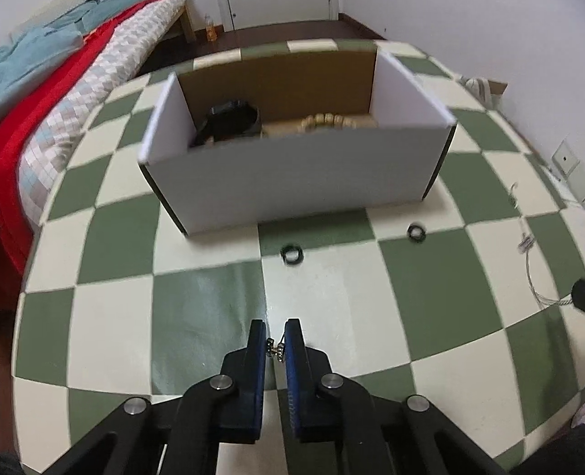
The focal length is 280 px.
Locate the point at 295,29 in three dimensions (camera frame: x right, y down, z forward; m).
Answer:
(0.053, -1.561, 1.665)

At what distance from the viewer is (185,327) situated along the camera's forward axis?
0.152 meters

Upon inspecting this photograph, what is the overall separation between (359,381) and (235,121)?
0.220m

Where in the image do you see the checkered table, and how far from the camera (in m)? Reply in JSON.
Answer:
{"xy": [429, 273], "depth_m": 0.164}

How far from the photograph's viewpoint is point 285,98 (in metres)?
0.231

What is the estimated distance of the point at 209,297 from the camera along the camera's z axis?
162mm

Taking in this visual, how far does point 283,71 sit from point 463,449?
257 millimetres

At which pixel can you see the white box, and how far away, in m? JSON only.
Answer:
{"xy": [297, 172], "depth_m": 0.154}

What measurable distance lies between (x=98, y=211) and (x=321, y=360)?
9.08 inches

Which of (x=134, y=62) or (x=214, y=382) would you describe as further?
(x=134, y=62)

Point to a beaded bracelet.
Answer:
[327,121]

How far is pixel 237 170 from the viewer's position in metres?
0.146

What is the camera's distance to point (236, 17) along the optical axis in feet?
5.487

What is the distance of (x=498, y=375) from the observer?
124 mm

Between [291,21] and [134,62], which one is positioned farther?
[291,21]

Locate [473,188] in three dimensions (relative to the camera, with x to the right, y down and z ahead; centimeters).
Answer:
(15.7, -4.4, 20.2)

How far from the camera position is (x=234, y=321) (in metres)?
0.154

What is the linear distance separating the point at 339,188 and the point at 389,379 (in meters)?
0.117

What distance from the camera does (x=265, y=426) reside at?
122 millimetres

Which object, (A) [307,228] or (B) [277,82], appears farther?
(B) [277,82]
